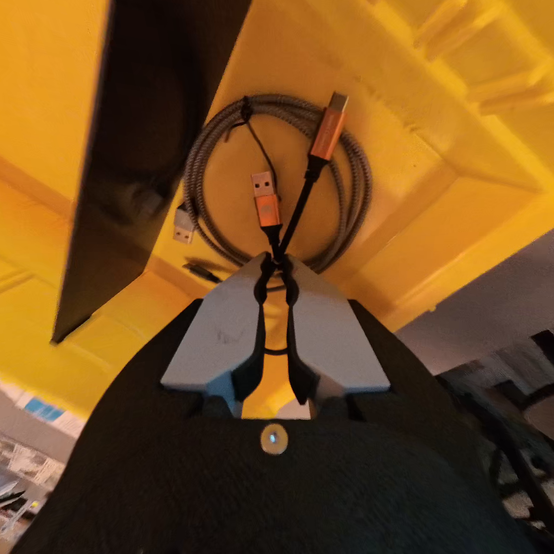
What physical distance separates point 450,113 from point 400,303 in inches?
3.12

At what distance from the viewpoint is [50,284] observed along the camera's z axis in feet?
0.49

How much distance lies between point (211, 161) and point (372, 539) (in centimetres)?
16.4

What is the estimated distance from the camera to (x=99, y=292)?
140mm

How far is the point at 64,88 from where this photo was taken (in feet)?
0.44

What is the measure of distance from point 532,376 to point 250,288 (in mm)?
1594

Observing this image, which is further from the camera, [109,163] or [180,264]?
[180,264]

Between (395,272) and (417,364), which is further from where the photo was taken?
(395,272)

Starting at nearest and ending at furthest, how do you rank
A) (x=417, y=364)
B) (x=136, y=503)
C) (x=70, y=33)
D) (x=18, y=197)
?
(x=136, y=503), (x=417, y=364), (x=70, y=33), (x=18, y=197)

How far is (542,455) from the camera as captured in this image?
126.3cm

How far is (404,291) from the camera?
0.12m

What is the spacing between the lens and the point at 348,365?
0.228 feet

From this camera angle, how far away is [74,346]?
0.14 m

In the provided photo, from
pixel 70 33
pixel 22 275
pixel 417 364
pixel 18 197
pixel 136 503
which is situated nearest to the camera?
pixel 136 503

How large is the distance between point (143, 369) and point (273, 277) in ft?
0.38

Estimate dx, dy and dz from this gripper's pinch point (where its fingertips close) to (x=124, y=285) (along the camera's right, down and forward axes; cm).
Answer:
(-11.1, 2.1, 1.8)

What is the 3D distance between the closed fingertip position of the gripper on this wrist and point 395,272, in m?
0.07

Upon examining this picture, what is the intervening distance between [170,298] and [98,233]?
3.68 inches

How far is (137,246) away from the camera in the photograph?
150mm

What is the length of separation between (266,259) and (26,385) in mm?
136

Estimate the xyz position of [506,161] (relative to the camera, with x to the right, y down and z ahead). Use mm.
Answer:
(83, -42, 84)

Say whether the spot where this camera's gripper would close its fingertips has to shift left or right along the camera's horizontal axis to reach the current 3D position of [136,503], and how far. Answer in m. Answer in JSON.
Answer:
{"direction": "left", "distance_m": 0.025}

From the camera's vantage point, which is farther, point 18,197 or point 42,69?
point 18,197

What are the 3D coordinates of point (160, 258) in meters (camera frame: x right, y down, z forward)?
(-0.093, -0.015, 0.185)

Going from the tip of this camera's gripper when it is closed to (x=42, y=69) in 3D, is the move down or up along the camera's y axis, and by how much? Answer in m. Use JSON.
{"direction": "up", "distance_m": 0.101}

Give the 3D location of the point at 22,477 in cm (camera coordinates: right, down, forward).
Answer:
(-75.4, 59.5, 68.9)

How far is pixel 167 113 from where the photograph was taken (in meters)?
0.10
